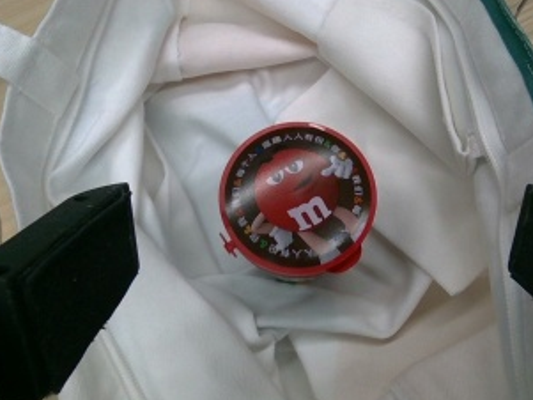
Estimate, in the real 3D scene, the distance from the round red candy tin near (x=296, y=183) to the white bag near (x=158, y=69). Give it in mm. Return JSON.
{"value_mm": 138}
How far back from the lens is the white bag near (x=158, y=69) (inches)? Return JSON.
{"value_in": 9.3}
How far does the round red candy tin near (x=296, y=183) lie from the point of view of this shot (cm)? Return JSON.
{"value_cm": 15.5}
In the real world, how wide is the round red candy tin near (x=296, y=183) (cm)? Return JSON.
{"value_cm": 6.2}
